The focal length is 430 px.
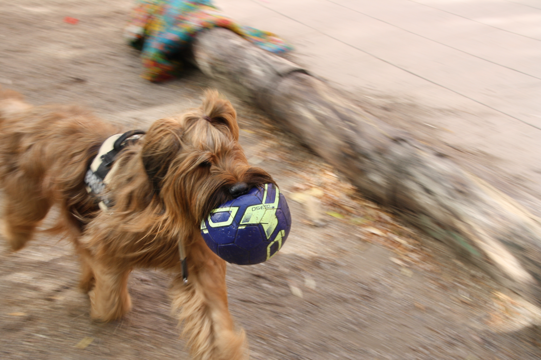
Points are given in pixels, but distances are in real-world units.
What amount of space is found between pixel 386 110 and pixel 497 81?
2252 millimetres

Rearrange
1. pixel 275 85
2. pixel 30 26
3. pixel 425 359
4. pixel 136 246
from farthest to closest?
pixel 30 26 > pixel 275 85 > pixel 425 359 > pixel 136 246

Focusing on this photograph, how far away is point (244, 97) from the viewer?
5848 millimetres

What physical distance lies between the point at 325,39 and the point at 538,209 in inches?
200

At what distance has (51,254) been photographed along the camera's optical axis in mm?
3668

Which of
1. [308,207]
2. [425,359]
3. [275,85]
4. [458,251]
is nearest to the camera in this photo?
[425,359]

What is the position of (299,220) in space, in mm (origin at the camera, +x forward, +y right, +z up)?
(4227, 286, -402)

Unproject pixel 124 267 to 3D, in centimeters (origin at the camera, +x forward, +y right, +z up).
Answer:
(269, -92, -55)

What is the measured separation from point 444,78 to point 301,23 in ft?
10.3

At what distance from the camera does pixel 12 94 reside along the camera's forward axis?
11.5ft

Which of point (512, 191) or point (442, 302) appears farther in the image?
point (512, 191)

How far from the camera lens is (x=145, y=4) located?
6742mm

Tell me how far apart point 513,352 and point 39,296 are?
11.6ft

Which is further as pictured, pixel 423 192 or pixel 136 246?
pixel 423 192

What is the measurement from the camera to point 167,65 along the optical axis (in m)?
6.31

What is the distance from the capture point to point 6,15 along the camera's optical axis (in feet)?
26.2

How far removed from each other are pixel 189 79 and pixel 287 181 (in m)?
2.81

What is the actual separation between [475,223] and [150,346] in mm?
2635

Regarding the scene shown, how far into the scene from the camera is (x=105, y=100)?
18.8 feet

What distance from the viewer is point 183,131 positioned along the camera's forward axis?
233cm

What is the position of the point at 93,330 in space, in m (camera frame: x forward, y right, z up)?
(3.05, -1.26, -1.07)

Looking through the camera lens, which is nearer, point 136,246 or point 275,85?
point 136,246

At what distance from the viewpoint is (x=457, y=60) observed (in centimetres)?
734
